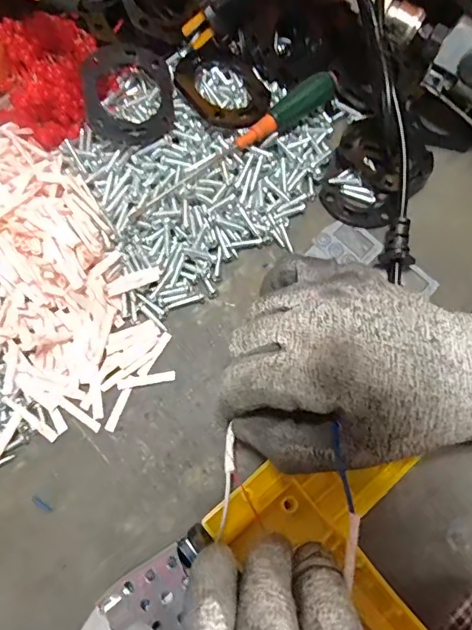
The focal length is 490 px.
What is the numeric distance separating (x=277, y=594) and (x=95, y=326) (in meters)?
0.163

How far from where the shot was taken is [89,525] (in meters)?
0.246

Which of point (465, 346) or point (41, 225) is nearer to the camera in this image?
point (465, 346)

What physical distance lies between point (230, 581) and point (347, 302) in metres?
0.116

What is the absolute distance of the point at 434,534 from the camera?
244 millimetres

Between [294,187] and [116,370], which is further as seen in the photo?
[294,187]

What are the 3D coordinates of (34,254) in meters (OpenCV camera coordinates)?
(-0.105, -0.032, 0.252)

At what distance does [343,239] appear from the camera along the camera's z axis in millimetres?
294

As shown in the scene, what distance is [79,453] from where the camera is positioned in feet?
0.837

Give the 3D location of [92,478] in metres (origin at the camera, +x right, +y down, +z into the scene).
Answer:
(-0.074, 0.085, 0.252)

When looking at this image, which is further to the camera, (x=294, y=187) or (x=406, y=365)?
(x=294, y=187)

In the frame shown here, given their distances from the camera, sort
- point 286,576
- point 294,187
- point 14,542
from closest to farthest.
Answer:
point 286,576, point 14,542, point 294,187

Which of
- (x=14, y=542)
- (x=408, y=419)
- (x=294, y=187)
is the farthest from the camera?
(x=294, y=187)

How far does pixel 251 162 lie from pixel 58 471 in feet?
0.668

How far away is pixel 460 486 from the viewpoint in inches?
9.85

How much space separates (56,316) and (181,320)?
0.223 feet

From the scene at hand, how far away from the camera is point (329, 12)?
31.3 cm

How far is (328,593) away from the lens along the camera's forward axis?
0.570ft

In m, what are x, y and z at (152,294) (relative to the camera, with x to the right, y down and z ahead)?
(-0.048, -0.011, 0.278)

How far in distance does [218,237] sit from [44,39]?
0.486ft

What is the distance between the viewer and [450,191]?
303mm

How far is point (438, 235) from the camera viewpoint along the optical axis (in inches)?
11.60

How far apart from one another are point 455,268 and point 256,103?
155 mm
